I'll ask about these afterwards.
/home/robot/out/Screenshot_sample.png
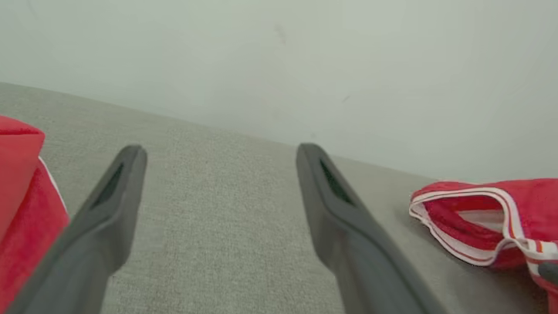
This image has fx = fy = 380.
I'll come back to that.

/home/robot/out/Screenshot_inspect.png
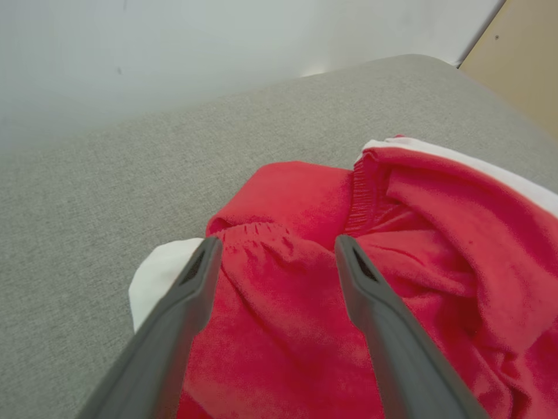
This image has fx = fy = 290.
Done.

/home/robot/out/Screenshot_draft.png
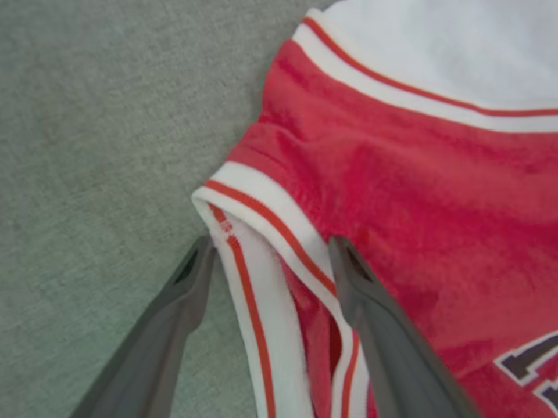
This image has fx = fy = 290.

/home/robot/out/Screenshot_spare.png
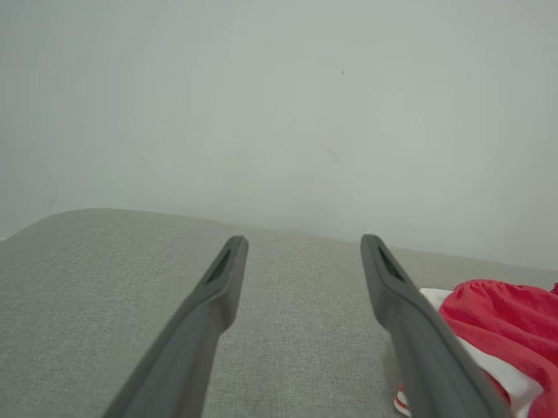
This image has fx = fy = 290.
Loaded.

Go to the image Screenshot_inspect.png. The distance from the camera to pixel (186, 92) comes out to 539 mm.
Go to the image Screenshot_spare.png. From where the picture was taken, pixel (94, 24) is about 505 mm away.
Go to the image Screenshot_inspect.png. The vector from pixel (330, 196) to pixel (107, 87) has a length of 446 mm.
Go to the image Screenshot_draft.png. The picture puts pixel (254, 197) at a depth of 103 mm.
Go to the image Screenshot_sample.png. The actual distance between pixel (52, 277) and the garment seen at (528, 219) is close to 354 mm.
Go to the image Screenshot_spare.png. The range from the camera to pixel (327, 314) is 269 mm.
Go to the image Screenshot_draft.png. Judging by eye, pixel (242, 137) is 108 mm from the camera.
